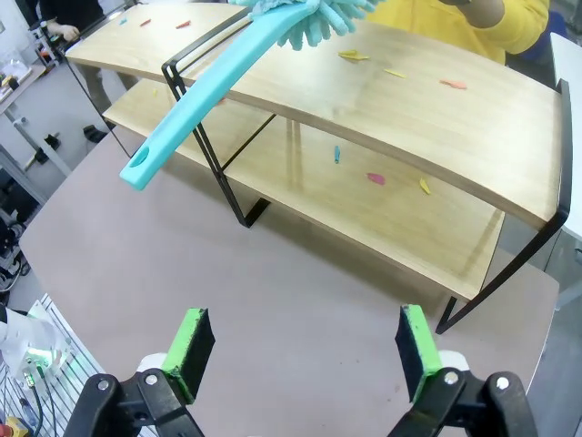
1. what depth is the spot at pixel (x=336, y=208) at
43.2 centimetres
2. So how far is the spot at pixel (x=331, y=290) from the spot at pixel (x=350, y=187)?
19.1 centimetres
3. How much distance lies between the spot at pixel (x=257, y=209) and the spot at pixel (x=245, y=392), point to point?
34.3 centimetres
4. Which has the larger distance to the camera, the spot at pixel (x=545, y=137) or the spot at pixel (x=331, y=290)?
The spot at pixel (x=331, y=290)
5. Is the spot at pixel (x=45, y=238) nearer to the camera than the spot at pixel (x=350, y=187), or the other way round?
The spot at pixel (x=350, y=187)
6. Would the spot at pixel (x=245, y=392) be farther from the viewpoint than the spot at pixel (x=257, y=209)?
No
